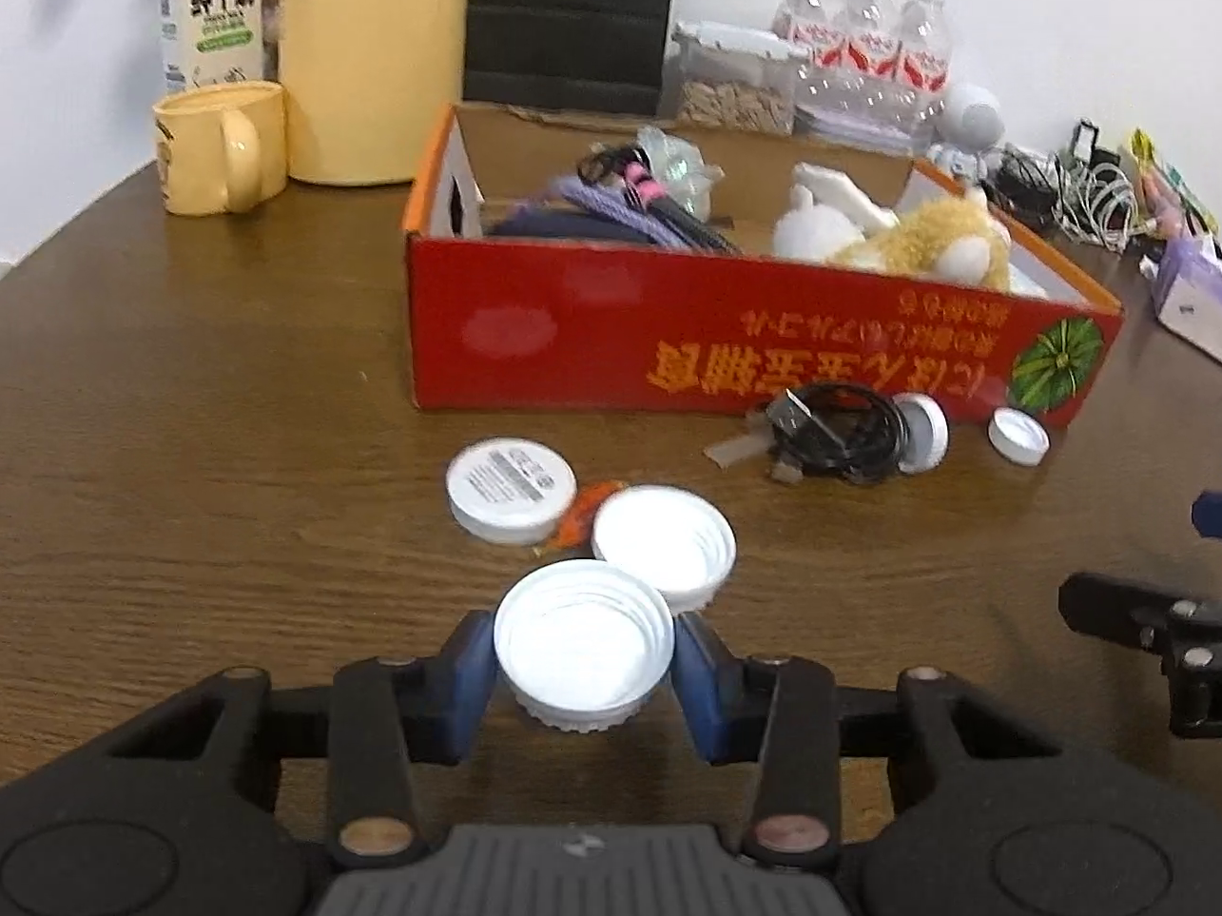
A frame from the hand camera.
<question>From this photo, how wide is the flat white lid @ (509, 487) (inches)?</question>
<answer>1.6 in.</answer>
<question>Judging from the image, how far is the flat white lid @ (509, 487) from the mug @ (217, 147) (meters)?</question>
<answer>0.338 m.</answer>
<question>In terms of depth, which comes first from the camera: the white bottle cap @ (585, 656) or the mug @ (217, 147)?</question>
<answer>The white bottle cap.</answer>
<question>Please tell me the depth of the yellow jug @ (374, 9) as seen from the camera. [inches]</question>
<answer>15.2 in.</answer>
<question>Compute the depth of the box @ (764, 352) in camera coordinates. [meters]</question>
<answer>0.260 m.</answer>
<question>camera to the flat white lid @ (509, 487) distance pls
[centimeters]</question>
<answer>22.2 cm.</answer>
